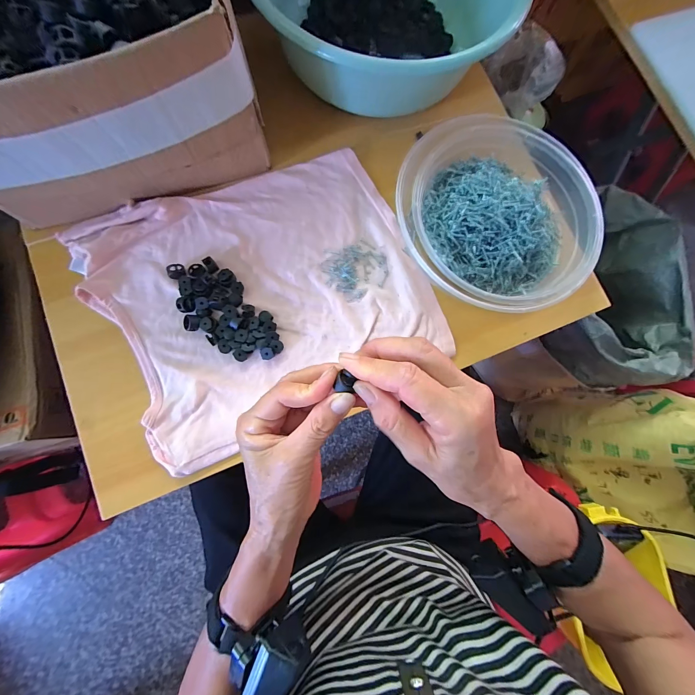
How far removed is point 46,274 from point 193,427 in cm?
23.0

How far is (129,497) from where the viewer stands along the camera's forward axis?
0.954ft

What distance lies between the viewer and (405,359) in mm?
186

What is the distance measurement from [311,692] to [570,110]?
1254 mm

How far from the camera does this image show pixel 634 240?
595 mm

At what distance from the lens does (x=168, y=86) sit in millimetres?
219

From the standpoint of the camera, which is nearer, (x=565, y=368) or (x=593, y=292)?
(x=593, y=292)

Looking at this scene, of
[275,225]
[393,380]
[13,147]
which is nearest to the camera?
[393,380]

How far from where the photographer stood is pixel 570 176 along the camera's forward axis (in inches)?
13.27

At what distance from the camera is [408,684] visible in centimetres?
21.3

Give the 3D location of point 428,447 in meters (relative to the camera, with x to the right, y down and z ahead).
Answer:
(0.051, 0.063, 0.187)

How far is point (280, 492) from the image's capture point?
0.662 ft

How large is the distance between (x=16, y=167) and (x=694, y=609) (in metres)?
1.503

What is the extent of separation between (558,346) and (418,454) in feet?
1.820

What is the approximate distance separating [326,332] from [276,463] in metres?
0.155

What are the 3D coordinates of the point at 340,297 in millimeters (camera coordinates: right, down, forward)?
(-7, -55, 328)

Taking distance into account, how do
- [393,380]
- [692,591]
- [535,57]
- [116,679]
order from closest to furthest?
[393,380]
[535,57]
[116,679]
[692,591]

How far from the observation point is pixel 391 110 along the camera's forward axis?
0.365 metres

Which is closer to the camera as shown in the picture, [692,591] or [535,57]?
[535,57]

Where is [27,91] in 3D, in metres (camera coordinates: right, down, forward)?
(-0.204, -0.163, 0.189)

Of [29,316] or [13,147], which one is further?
[29,316]

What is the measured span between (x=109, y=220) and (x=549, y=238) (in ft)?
1.528

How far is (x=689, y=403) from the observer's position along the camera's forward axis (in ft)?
1.916
